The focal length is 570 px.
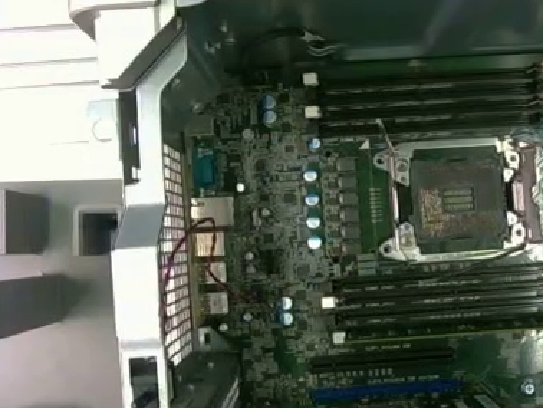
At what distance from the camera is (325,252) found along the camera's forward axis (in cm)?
35.4

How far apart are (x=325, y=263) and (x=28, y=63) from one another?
23.8 cm

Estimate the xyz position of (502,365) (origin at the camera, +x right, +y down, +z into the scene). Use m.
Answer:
(0.145, 0.102, 0.341)

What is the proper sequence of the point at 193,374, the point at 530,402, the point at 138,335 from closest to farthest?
the point at 138,335 → the point at 193,374 → the point at 530,402

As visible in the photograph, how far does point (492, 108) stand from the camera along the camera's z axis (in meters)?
0.349

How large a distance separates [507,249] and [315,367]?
14.1 cm

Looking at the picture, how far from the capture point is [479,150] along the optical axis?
0.348 meters

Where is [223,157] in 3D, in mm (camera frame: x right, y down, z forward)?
(-29, -29, 364)

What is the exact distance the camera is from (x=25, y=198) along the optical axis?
364 millimetres

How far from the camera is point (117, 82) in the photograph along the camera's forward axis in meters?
0.223

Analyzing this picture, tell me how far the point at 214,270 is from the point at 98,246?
76 mm

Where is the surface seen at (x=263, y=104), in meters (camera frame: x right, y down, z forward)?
(-0.004, -0.062, 0.360)

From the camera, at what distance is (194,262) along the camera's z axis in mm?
335

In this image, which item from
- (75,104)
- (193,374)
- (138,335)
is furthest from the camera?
(75,104)

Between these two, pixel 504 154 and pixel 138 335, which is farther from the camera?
pixel 504 154

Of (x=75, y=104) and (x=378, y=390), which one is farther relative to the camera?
(x=75, y=104)

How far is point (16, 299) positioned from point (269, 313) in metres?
0.142

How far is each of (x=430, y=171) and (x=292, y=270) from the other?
0.106 metres

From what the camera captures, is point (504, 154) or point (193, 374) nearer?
point (193, 374)

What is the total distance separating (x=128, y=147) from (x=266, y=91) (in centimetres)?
15.3

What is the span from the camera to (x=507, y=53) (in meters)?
0.354

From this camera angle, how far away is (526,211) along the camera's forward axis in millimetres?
339

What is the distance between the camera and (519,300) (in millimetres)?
341
